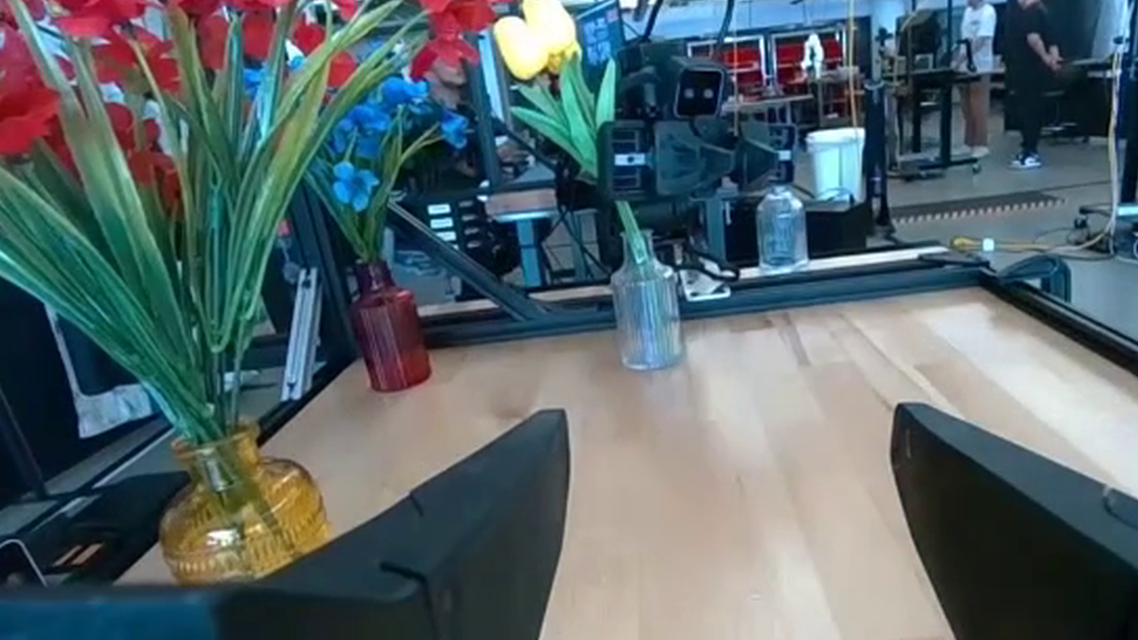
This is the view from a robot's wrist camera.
Question: If the image were rotated a full 360 degrees, which side would the bloom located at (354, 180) be on, left or right?
Options: left | right
Answer: left

Question: Suppose a toy car drives from the bloom straight to the photo's right side. Does it have to cross the middle of the photo?
Options: no | yes
Answer: yes

